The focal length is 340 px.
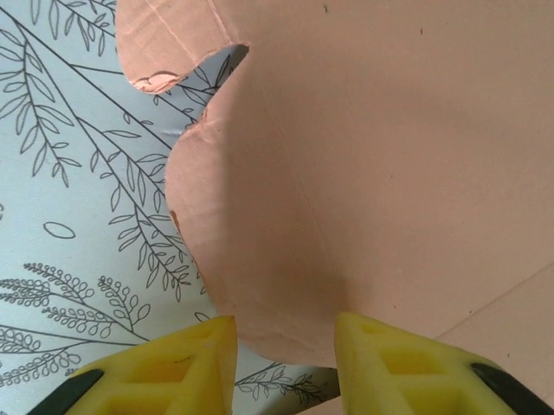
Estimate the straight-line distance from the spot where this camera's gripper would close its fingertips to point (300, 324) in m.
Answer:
0.012

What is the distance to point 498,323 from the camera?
0.412 ft

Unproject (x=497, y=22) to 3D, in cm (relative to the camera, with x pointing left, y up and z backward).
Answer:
(-7.4, 6.3, -11.3)

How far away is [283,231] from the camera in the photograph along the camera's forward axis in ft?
0.329

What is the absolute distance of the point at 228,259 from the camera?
9.9 centimetres

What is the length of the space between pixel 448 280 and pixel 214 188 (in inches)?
3.44

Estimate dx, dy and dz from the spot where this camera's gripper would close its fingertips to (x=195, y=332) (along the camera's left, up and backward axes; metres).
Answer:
(0.022, 0.005, 0.013)

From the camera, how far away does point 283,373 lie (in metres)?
0.112

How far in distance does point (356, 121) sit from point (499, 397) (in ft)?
0.254

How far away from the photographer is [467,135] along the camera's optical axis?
11.4cm

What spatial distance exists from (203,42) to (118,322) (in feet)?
0.274

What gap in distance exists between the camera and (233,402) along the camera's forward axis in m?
0.108

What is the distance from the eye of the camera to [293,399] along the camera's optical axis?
0.113 m

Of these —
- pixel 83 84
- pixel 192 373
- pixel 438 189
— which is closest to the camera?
pixel 192 373

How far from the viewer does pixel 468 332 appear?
0.123 meters

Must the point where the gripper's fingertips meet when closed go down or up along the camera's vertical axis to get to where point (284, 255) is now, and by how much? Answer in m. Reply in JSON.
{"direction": "up", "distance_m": 0.020}

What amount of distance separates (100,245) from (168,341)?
0.122ft

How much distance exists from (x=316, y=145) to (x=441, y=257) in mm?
60

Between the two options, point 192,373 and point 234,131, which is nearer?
point 192,373

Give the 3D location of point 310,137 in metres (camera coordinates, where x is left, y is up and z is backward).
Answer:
(-0.009, 0.021, -0.101)

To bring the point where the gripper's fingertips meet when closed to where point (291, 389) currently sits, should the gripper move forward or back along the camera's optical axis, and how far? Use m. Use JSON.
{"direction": "forward", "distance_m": 0.019}

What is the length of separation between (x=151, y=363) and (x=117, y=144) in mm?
59

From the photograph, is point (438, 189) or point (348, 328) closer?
point (348, 328)

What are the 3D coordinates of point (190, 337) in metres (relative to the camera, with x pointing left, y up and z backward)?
(0.021, -0.030, -0.077)

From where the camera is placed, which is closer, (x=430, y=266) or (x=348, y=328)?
(x=348, y=328)

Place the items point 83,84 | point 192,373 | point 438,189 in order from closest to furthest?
1. point 192,373
2. point 83,84
3. point 438,189

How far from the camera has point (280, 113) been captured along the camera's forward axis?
0.319ft
